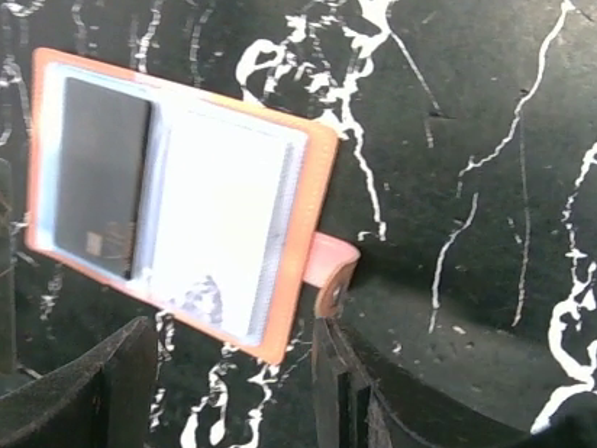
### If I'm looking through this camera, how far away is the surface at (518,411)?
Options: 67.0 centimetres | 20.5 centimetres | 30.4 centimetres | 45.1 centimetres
20.5 centimetres

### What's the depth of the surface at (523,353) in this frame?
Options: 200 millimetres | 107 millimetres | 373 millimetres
200 millimetres

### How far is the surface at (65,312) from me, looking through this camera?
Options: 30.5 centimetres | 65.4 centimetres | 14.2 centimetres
30.5 centimetres

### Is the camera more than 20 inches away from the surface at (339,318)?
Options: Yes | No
No

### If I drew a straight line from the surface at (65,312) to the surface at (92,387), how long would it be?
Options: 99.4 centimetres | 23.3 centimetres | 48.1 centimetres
23.3 centimetres

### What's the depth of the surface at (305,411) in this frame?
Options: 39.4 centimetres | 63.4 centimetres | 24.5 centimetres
24.5 centimetres

